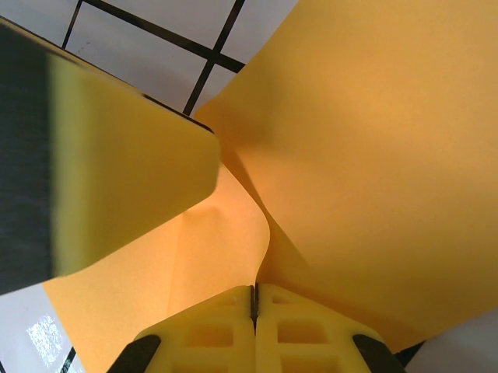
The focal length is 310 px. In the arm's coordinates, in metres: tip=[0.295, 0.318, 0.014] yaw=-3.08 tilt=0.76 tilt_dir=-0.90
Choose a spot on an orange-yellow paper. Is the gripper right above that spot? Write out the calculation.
Orange-yellow paper: at (356, 127)
Where the gripper would land: (260, 300)
Gap right in the picture ≈ 0.032 m
Gap up in the picture ≈ 0.049 m
Picture right, in the arm's axes = (cos(yaw), sin(yaw)) = (cos(-3.08), sin(-3.08)) = (-0.998, -0.062)
Picture up, in the arm's axes = (-sin(yaw), cos(yaw)) = (0.062, -0.998)
Move = gap right × picture right + gap up × picture up = 0.032 × (-0.998, -0.062) + 0.049 × (0.062, -0.998) = (-0.029, -0.051) m
Target = tip + move = (0.295, 0.318) + (-0.029, -0.051) = (0.266, 0.267) m
Distance to move = √((-0.029)² + (-0.051)²) = 0.059 m
Lined up (within 0.02 m)? 0.059 ≥ 0.02, so no
